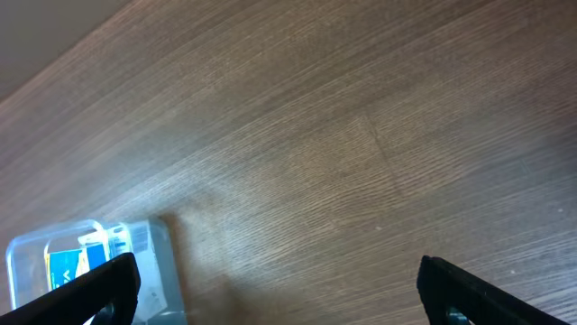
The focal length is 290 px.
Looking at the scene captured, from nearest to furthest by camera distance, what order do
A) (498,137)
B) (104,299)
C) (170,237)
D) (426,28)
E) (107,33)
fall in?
(104,299), (498,137), (426,28), (170,237), (107,33)

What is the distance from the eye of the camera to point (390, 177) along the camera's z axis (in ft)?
0.965

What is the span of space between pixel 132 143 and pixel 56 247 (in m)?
0.144

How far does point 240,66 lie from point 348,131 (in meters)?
0.149

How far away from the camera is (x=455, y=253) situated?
0.275 meters

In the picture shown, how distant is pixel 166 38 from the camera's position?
0.376 meters

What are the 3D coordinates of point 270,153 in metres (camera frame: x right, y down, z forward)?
(-0.017, -0.008, 0.329)

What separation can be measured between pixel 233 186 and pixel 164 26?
22.9 centimetres

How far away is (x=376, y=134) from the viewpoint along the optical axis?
300mm

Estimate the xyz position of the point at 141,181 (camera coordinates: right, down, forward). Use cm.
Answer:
(-18.4, 2.6, 37.3)

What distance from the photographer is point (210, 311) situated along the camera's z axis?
13.27 inches

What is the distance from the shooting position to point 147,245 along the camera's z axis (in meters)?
0.323

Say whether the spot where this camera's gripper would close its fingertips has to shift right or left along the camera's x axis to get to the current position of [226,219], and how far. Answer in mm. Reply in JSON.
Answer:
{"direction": "left", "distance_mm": 68}

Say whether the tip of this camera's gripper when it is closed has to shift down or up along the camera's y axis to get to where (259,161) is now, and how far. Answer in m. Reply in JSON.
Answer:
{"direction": "up", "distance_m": 0.035}

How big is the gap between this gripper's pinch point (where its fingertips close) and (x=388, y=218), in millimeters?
224

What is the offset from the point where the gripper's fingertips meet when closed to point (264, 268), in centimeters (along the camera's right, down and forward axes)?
(-2.3, 8.4, 22.8)

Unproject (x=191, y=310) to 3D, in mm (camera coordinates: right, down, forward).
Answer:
(-111, 176, 343)

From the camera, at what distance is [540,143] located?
26.2 centimetres

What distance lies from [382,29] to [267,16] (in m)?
0.132

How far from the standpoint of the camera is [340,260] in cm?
30.2

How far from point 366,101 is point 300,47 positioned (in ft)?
0.317

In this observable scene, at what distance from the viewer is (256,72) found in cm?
34.0

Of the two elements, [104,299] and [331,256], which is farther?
[331,256]

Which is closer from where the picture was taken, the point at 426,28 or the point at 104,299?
the point at 104,299

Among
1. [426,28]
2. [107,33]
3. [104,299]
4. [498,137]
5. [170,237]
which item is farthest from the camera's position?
[107,33]

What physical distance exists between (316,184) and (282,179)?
39 mm

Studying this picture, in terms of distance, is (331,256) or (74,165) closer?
(331,256)
